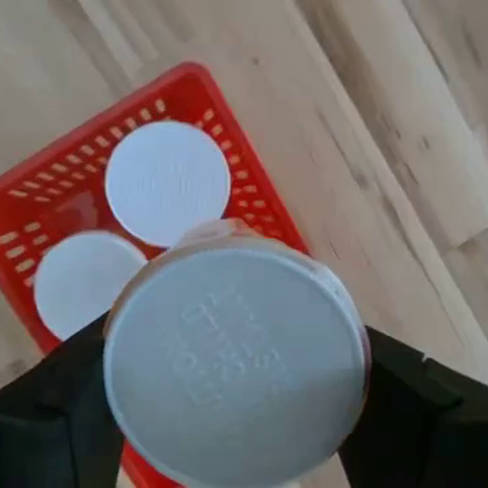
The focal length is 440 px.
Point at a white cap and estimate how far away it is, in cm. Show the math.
Pixel: (232, 366)
Edge pixels: (103, 356), (370, 356)
Span in the image = 370 - 103 = 267 px
Real span: about 4.6 cm
Distance = focal length * real span / span in the image = 440 * 4.6 / 267 = 7.6 cm
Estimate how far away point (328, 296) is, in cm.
7.2
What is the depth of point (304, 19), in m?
0.213
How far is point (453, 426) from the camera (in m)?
0.056
